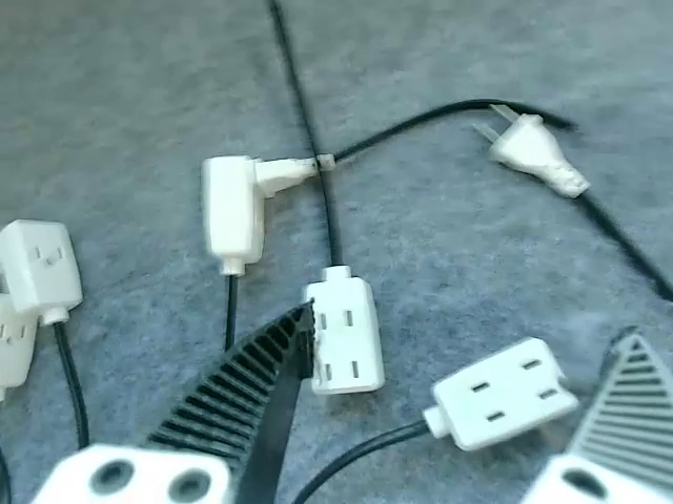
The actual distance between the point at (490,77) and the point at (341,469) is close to 8.3 in.
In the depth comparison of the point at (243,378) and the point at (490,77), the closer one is the point at (243,378).
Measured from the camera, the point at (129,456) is 3.0 in away.
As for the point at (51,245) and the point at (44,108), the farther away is the point at (44,108).
